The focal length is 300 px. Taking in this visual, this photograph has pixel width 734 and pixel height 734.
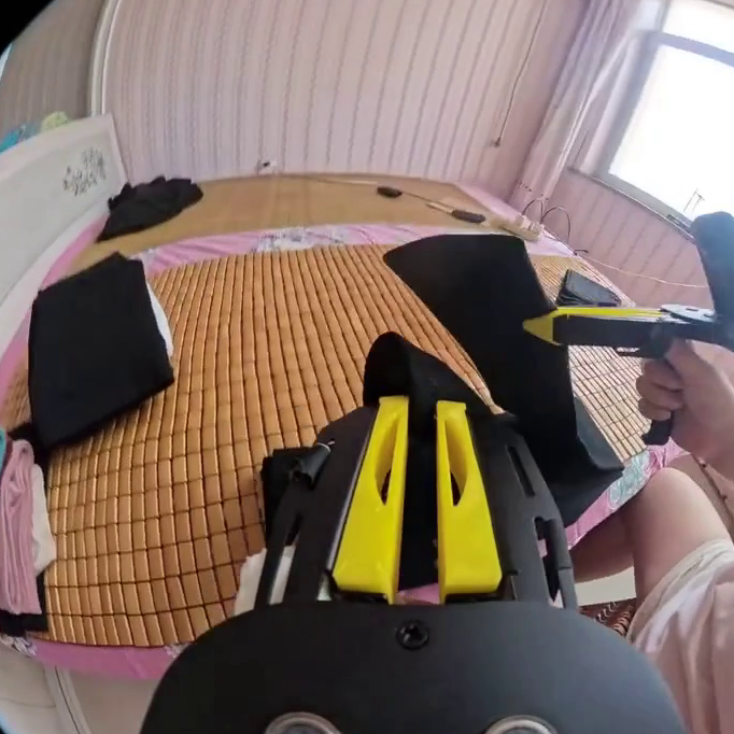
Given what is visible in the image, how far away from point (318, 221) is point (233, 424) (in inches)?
32.97

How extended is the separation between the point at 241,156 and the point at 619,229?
2177mm

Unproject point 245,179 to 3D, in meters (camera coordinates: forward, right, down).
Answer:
(1.420, -0.681, -1.001)

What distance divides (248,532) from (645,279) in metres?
1.932

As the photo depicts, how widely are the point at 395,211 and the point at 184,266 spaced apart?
2.675 feet

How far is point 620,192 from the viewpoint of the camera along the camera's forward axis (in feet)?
3.939

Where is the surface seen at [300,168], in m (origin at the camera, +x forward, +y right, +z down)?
(1.560, -0.422, -1.143)

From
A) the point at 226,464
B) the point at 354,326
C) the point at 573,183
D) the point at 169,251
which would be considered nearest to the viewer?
the point at 226,464

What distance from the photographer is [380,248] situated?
2.888 feet

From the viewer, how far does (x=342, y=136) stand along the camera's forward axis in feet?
4.875

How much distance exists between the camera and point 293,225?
97.4 centimetres

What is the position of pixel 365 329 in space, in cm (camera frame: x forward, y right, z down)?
(61.3, -0.4, -7.5)

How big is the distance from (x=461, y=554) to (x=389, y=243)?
95.9cm

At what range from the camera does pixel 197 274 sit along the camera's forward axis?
72.2cm

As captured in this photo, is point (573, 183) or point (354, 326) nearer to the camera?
point (354, 326)

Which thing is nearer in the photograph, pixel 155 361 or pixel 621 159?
pixel 155 361

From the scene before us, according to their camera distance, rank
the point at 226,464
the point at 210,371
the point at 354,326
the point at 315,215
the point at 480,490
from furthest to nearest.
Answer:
1. the point at 315,215
2. the point at 354,326
3. the point at 210,371
4. the point at 226,464
5. the point at 480,490

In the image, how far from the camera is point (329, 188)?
1.324 metres

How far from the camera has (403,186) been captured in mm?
1477

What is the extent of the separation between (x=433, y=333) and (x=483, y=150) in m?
1.801

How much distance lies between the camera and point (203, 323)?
58.4 cm

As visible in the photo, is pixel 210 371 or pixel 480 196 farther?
pixel 480 196

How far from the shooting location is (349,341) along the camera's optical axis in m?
0.583
